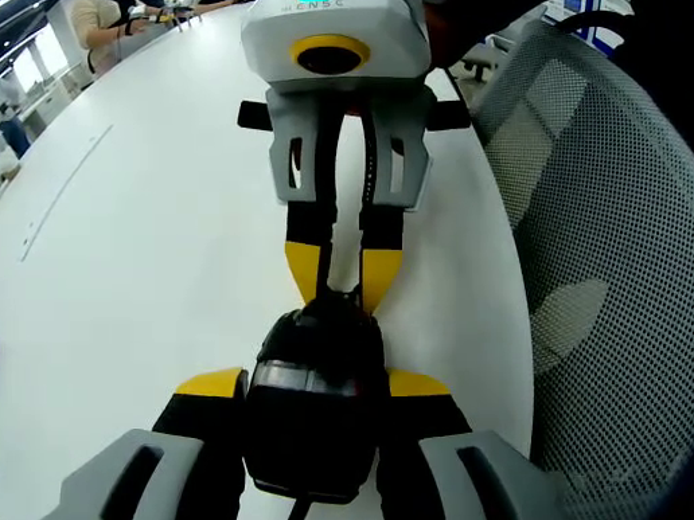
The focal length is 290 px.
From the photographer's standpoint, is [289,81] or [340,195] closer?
[289,81]

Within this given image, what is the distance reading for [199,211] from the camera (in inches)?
8.94

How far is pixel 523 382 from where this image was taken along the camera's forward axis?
15.6 centimetres

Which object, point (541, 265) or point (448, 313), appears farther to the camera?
point (541, 265)

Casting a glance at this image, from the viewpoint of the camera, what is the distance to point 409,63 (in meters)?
0.089

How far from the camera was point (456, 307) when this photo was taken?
18.5 cm

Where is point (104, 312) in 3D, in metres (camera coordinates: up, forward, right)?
(-0.052, 0.176, -0.207)

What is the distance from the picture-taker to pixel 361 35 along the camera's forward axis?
7.1 cm

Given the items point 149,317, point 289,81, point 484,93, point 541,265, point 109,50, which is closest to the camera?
point 289,81

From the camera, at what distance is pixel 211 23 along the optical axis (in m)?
0.737

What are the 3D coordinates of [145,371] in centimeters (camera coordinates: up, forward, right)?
(-8.6, 15.6, -14.2)

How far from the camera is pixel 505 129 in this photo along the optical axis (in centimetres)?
25.9

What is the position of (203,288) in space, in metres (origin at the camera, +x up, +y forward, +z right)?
(-0.023, 0.191, -0.105)

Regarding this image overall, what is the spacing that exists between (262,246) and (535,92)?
309 mm

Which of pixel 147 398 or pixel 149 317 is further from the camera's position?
pixel 149 317

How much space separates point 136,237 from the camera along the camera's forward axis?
0.214 metres

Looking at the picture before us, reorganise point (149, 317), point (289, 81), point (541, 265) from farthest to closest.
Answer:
1. point (541, 265)
2. point (149, 317)
3. point (289, 81)

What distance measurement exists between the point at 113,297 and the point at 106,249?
63 mm

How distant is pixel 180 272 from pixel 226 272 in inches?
1.63

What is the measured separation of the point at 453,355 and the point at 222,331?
154 mm

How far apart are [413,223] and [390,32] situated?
6.33 inches

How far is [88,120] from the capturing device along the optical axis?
15.22 inches

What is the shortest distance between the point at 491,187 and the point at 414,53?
0.193 meters
